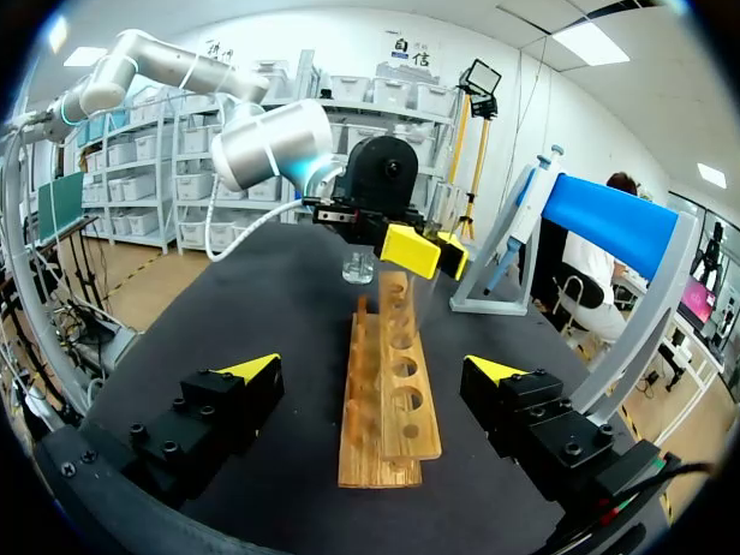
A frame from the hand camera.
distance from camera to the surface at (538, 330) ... 38.6 cm
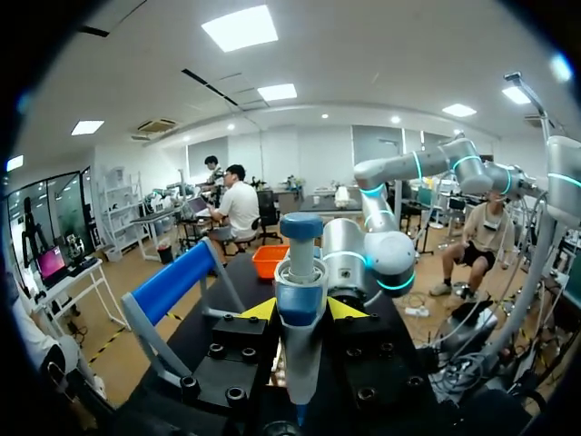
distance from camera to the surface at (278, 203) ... 422.3 cm
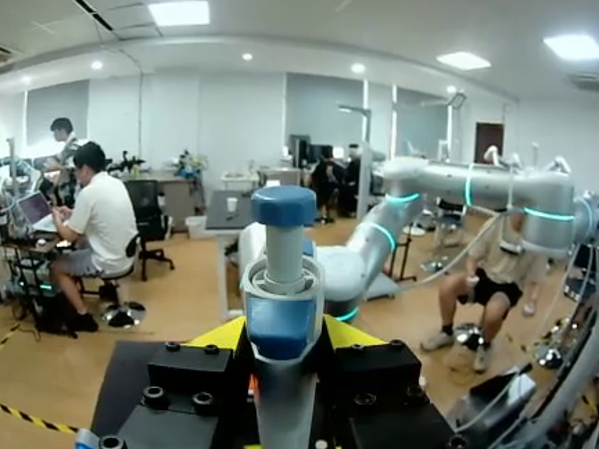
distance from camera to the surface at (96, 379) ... 127.0 cm
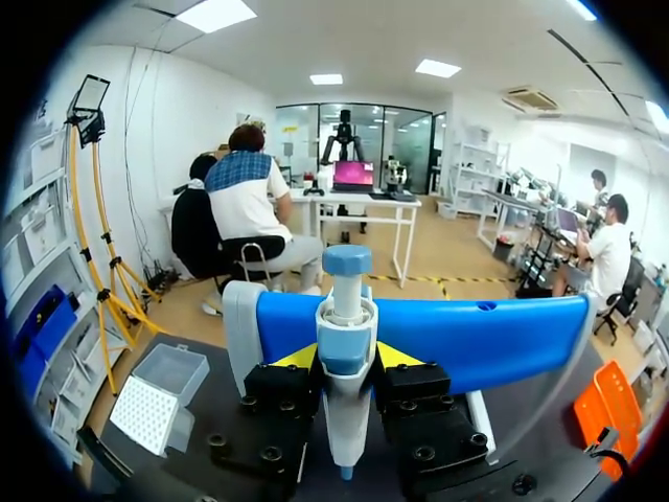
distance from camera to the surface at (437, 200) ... 435.9 cm
